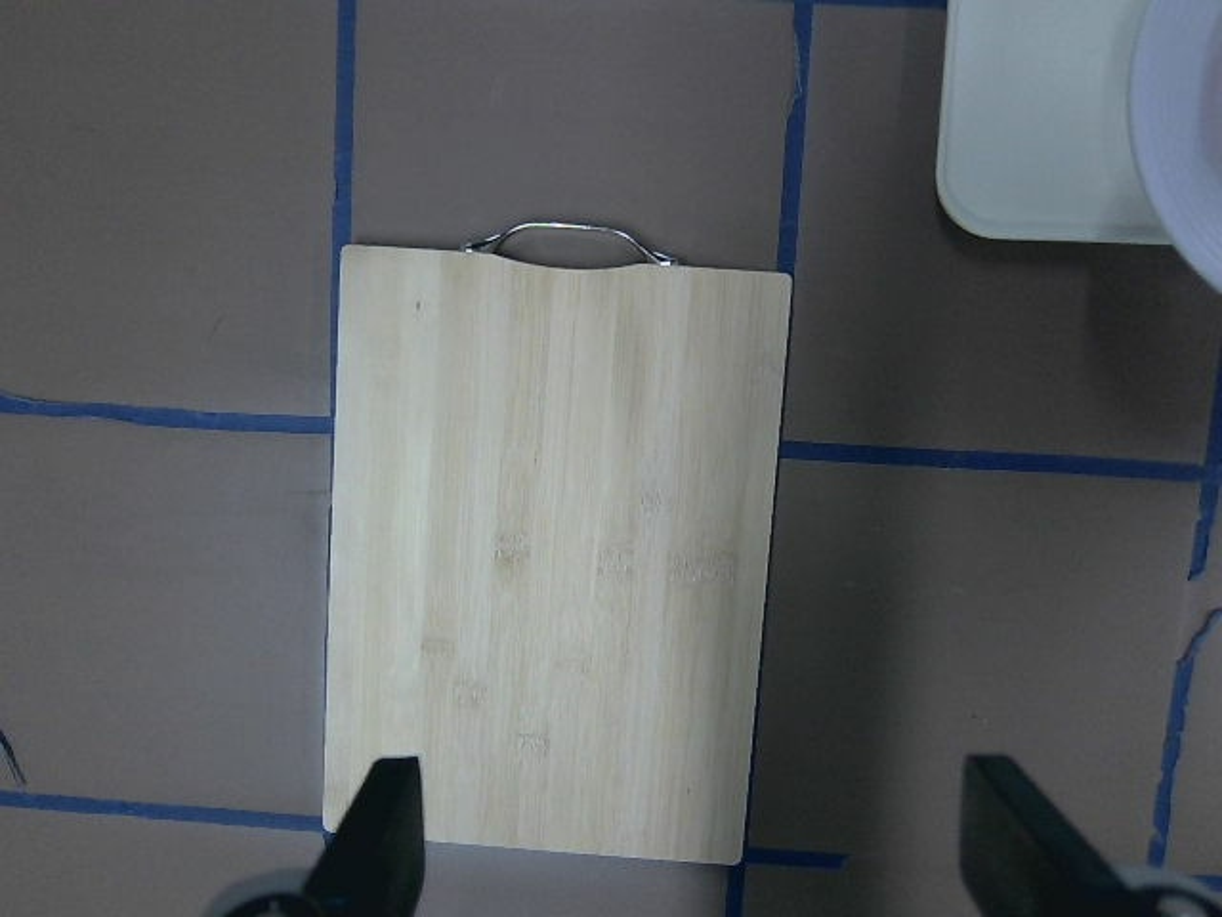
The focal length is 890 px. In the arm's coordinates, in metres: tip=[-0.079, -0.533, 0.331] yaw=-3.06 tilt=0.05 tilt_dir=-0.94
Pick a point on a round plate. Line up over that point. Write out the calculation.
Round plate: pixel (1177, 58)
Going straight down, the gripper lands at: (659, 523)
Offset right in the picture ≈ 0.221 m
Offset up in the picture ≈ 0.209 m
Picture right, in the arm's axes = (cos(yaw), sin(yaw)) = (cos(-3.06), sin(-3.06)) = (-0.997, -0.082)
Picture up, in the arm's axes = (-sin(yaw), cos(yaw)) = (0.082, -0.997)
Move = offset right · picture right + offset up · picture up = 0.221 · (-0.997, -0.082) + 0.209 · (0.082, -0.997) = (-0.203, -0.226) m
Target = tip + move = (-0.079, -0.533) + (-0.203, -0.226) = (-0.282, -0.759) m
Length of the move = √((-0.203)² + (-0.226)²) = 0.304 m
Lined up already (within 0.02 m)? 0.304 ≥ 0.02, so no
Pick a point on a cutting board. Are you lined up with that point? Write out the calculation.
Cutting board: pixel (558, 434)
Going straight down, the gripper lands at: (659, 523)
Offset right in the picture ≈ -0.054 m
Offset up in the picture ≈ 0.050 m
Picture right, in the arm's axes = (cos(yaw), sin(yaw)) = (cos(-3.06), sin(-3.06)) = (-0.997, -0.082)
Picture up, in the arm's axes = (-sin(yaw), cos(yaw)) = (0.082, -0.997)
Move = offset right · picture right + offset up · picture up = -0.054 · (-0.997, -0.082) + 0.050 · (0.082, -0.997) = (0.058, -0.045) m
Target = tip + move = (-0.079, -0.533) + (0.058, -0.045) = (-0.021, -0.578) m
Length of the move = √(0.058² + (-0.045)²) = 0.073 m
Lined up (within 0.02 m)? 0.073 ≥ 0.02, so no
